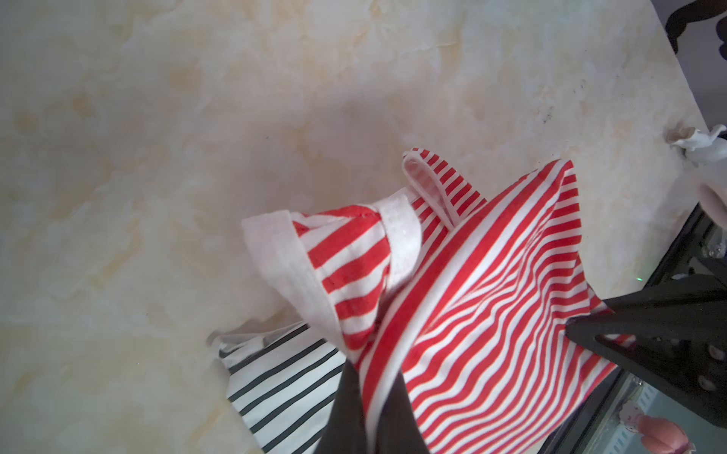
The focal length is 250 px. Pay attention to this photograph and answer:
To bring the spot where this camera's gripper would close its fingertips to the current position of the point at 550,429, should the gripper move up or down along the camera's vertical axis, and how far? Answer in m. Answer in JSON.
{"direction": "down", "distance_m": 0.084}

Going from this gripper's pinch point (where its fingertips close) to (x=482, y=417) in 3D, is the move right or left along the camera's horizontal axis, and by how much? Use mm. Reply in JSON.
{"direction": "right", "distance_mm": 66}

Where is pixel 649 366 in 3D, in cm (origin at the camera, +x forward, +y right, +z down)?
(16.0, 17.9, 8.6)

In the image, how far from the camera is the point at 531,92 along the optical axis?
12.30 inches

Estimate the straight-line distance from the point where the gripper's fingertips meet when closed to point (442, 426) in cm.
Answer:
7.0

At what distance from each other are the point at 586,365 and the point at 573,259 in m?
0.082

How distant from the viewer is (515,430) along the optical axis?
0.159 meters

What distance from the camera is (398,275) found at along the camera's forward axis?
0.081 metres

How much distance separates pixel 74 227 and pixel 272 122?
0.170 meters

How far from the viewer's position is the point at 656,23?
0.372 metres

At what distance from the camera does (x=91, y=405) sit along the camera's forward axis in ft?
0.662

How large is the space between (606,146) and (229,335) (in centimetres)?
50.6

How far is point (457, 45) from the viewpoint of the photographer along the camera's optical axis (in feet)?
0.929

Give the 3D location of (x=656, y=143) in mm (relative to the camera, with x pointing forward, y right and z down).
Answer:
(377, 432, -107)

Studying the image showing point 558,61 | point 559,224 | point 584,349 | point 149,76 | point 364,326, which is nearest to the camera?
point 364,326

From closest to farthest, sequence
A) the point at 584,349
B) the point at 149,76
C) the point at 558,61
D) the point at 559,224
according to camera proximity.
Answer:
the point at 559,224 → the point at 584,349 → the point at 149,76 → the point at 558,61

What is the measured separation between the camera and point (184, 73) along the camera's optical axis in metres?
0.215

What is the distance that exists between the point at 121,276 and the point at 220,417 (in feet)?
0.463

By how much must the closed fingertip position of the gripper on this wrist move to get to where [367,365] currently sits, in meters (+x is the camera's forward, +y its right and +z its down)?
(-0.023, 0.001, -0.013)

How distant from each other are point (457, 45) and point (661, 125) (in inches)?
14.10

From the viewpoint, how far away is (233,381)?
0.229 meters

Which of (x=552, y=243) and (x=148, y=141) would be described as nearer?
(x=552, y=243)

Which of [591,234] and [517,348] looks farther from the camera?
[591,234]

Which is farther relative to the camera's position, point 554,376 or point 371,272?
point 554,376

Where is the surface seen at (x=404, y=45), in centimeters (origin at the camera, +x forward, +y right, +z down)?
(26.7, 4.1, -17.1)

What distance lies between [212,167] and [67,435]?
8.85 inches

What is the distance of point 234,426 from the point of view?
0.230 meters
